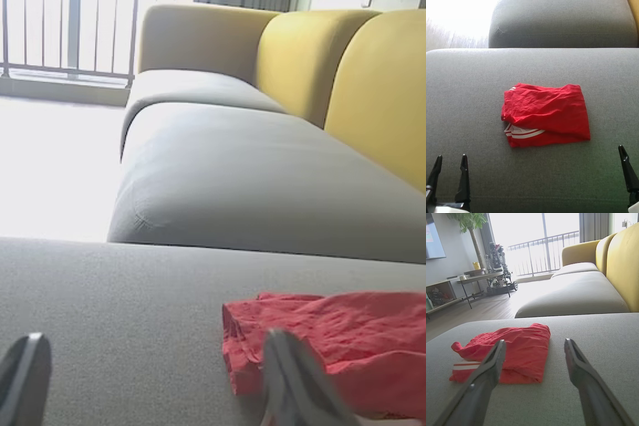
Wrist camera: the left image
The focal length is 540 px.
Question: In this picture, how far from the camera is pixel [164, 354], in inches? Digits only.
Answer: 14.4

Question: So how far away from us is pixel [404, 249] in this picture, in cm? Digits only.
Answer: 80.8

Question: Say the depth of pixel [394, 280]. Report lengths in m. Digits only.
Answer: 0.538

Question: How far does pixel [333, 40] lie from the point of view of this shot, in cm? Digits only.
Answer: 177.8

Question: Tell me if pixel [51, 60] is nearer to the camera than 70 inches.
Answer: no

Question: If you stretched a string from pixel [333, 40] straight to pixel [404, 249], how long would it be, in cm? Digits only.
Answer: 113.8

